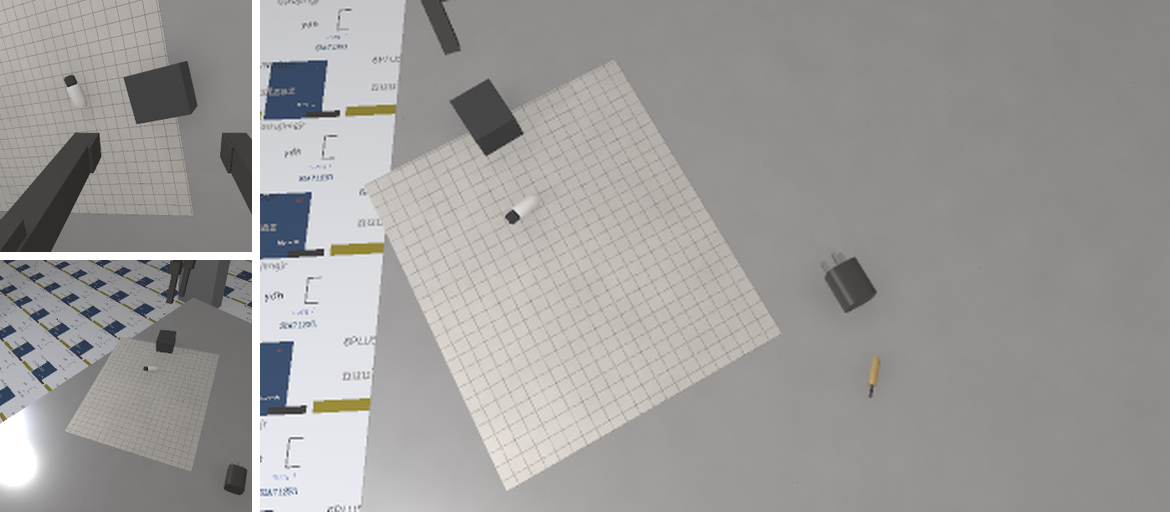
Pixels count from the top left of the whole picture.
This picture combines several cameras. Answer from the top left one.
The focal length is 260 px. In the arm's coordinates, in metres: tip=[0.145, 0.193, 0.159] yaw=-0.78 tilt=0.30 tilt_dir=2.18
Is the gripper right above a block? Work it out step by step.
Block: pixel (162, 93)
Where the gripper would land: (199, 97)
Error right in the picture: about -0.033 m
Error up in the picture: about 0.011 m
Picture right, in the arm's axes = (cos(yaw), sin(yaw)) = (cos(-0.78), sin(-0.78)) = (0.711, -0.703)
Picture up, in the arm's axes = (-sin(yaw), cos(yaw)) = (0.703, 0.711)
Move = error right * picture right + error up * picture up = -0.033 * (0.711, -0.703) + 0.011 * (0.703, 0.711) = (-0.016, 0.031) m
Target = tip + move = (0.145, 0.193) + (-0.016, 0.031) = (0.129, 0.224) m
Length of the move = sqrt((-0.016)^2 + 0.031^2) = 0.035 m
Lined up (within 0.02 m)? 0.035 >= 0.02, so no
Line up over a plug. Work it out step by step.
Plug: pixel (75, 92)
Where the gripper would land: (199, 97)
Error right in the picture: about -0.157 m
Error up in the picture: about 0.001 m
Picture right, in the arm's axes = (cos(yaw), sin(yaw)) = (cos(-0.78), sin(-0.78)) = (0.711, -0.703)
Picture up, in the arm's axes = (-sin(yaw), cos(yaw)) = (0.703, 0.711)
Move = error right * picture right + error up * picture up = -0.157 * (0.711, -0.703) + 0.001 * (0.703, 0.711) = (-0.111, 0.111) m
Target = tip + move = (0.145, 0.193) + (-0.111, 0.111) = (0.034, 0.304) m
Length of the move = sqrt((-0.111)^2 + 0.111^2) = 0.157 m
Already lined up (within 0.02 m)? 0.157 >= 0.02, so no
